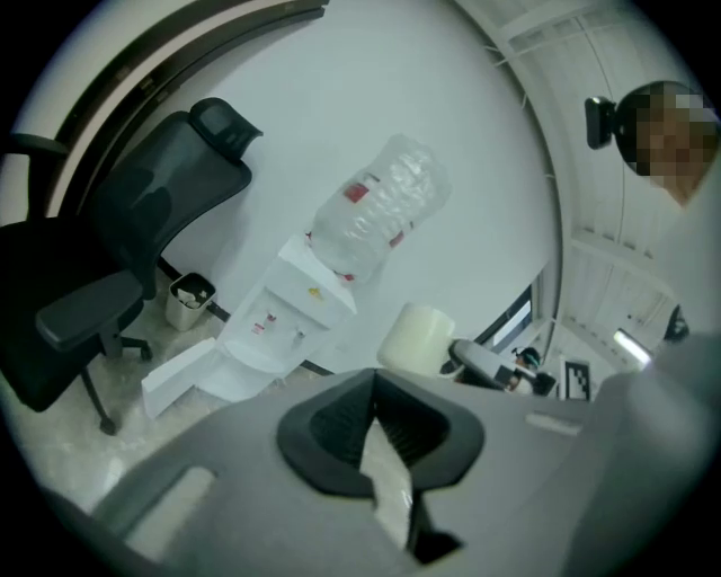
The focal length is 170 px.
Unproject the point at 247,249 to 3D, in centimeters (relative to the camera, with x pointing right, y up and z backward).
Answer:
(-58.5, 18.2, -74.2)

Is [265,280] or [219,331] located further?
[219,331]

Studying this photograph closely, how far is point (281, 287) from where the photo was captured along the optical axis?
40.7 centimetres

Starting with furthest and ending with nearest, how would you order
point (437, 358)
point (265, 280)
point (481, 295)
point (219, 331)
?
point (481, 295) → point (219, 331) → point (265, 280) → point (437, 358)

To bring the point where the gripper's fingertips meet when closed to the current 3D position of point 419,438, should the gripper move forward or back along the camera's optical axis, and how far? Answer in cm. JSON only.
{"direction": "back", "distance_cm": 4.4}

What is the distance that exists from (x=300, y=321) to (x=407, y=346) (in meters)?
0.38

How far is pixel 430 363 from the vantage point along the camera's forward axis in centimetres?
19.2

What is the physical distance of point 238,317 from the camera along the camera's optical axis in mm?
422

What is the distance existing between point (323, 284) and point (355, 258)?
12.5 centimetres

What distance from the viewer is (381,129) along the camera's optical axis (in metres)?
0.63

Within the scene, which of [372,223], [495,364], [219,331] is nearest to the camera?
[495,364]

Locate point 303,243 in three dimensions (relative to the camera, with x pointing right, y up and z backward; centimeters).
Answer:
(-18.7, 13.0, -49.9)

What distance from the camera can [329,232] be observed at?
1.512 feet

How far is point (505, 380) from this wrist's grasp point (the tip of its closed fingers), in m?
0.16

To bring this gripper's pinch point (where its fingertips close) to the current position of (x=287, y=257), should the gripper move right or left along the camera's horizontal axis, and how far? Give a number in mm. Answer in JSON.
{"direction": "left", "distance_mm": 196}

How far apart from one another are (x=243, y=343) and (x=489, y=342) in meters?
3.05

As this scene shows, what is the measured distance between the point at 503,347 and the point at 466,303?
95.27 inches

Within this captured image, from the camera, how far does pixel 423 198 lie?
1.451 ft

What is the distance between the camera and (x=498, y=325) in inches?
83.47

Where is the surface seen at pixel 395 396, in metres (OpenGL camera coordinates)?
(0.017, -0.060, -0.082)

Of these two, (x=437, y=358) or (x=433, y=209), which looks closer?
(x=437, y=358)

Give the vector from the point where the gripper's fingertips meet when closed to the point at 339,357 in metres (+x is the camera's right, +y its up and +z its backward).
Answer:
(-0.189, -0.470, -1.066)

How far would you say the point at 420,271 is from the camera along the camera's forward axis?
1.01 m

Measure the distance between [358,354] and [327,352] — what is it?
0.23 m

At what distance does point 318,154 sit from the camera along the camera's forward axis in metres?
0.64

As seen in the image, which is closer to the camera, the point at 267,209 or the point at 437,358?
the point at 437,358

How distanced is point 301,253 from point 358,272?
0.605ft
